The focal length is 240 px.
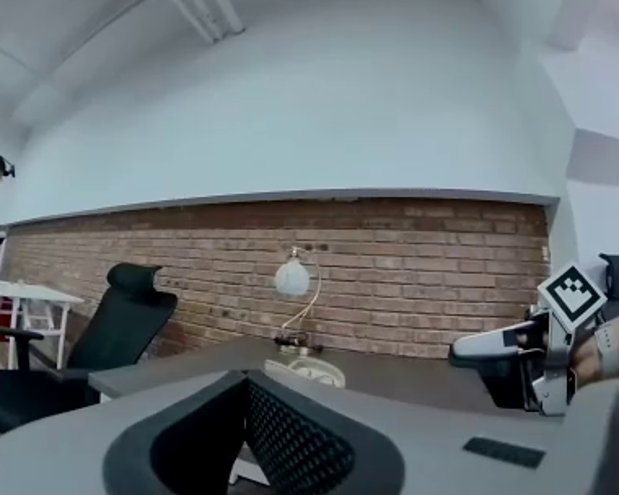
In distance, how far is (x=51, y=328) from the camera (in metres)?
0.997

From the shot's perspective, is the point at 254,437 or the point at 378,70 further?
the point at 378,70

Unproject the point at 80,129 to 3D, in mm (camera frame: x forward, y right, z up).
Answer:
(1676, -2275, 1276)

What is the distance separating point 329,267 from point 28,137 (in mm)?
5107

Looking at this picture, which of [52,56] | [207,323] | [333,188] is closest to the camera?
[333,188]

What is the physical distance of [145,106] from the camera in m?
1.477

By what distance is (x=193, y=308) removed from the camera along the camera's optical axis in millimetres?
1217

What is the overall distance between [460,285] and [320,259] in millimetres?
633

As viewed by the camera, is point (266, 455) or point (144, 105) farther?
point (144, 105)

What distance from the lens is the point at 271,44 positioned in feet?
4.438

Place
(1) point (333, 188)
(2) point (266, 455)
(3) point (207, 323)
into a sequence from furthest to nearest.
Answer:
1. (3) point (207, 323)
2. (1) point (333, 188)
3. (2) point (266, 455)

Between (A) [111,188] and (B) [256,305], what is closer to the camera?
(B) [256,305]

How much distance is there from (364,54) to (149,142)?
1.476 m

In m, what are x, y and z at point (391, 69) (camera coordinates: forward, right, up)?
(1.156, 0.477, 0.918)

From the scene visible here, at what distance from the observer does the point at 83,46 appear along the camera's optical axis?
4.480 feet

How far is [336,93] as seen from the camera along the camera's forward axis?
118.2 centimetres

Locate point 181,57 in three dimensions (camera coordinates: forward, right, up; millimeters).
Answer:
(1527, -950, 1590)

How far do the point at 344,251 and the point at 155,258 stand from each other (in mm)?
1124

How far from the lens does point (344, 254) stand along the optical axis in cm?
115.8

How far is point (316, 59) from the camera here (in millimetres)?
1255

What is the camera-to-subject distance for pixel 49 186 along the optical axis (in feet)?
5.305

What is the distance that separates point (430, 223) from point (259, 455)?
1.200 m

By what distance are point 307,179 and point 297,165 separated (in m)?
0.093
